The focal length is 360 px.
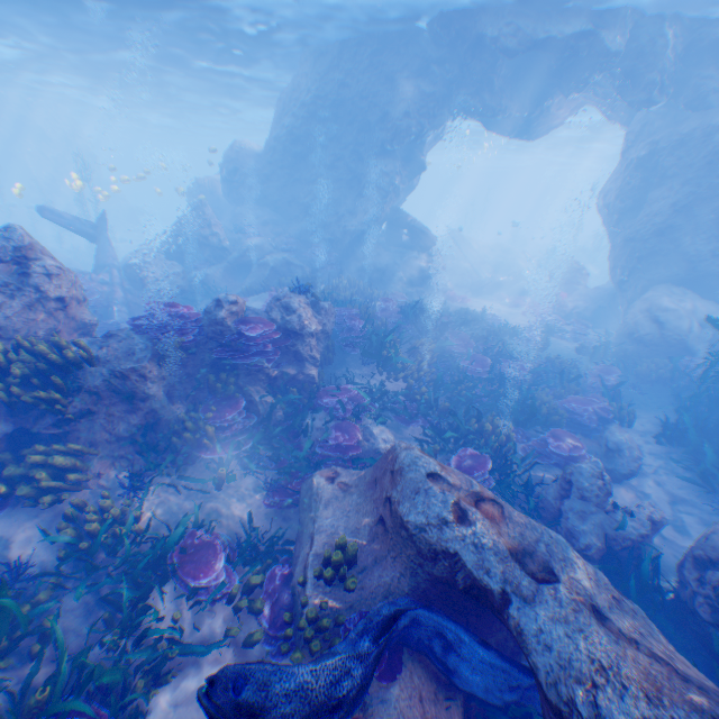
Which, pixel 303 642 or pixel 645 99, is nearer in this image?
pixel 303 642

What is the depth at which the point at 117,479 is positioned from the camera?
6742 millimetres

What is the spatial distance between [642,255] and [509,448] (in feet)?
43.5

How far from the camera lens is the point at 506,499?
305 inches

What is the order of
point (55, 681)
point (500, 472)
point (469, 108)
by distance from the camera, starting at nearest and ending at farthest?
1. point (55, 681)
2. point (500, 472)
3. point (469, 108)

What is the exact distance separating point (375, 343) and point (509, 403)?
423cm

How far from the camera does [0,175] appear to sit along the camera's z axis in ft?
128

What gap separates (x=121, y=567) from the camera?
5871mm

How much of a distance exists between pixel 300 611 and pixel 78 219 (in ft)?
69.0

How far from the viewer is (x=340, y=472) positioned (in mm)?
7047

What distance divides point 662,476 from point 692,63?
16085 mm

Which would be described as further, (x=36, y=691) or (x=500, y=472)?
(x=500, y=472)

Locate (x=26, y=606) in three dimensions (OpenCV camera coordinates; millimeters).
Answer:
(-4687, 3470, 5059)

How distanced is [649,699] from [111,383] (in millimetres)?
8599

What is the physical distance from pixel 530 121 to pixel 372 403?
18259mm

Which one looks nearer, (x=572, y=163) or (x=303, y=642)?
(x=303, y=642)

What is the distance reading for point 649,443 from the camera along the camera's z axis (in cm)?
1062

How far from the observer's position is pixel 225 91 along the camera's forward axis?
28234mm

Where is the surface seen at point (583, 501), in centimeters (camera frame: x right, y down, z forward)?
(433, 275, 695)

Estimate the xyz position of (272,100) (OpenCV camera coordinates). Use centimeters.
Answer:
(-724, -2153, 2989)

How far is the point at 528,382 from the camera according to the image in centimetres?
1221

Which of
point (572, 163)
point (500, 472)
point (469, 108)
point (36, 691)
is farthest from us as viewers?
point (572, 163)

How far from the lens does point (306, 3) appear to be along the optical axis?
1437cm
